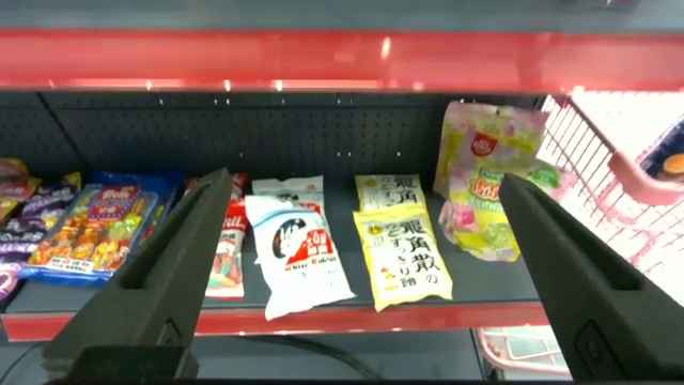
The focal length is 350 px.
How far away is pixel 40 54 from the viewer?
24.7 cm

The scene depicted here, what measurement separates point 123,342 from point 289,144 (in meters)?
0.586

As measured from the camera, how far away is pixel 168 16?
258mm

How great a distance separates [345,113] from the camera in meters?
0.591

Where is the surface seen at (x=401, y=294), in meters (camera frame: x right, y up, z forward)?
(0.088, -0.139, 0.511)

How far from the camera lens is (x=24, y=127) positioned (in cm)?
60.6

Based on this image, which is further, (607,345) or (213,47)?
(213,47)

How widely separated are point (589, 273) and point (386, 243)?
485 millimetres

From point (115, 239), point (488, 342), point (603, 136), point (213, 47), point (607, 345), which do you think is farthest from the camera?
point (488, 342)

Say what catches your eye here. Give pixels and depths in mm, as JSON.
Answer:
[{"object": "snack bags", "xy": [401, 251], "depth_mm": 555}]

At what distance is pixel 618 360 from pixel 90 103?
2.329 ft

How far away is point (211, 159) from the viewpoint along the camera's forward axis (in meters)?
0.660

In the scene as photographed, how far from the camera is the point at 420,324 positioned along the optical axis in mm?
520

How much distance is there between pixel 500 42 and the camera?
0.803 ft

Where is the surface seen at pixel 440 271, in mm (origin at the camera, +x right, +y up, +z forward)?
(154, -110, 539)

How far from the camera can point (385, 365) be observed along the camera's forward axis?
0.792m

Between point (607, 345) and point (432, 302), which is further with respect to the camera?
point (432, 302)

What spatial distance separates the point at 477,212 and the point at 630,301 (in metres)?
0.483
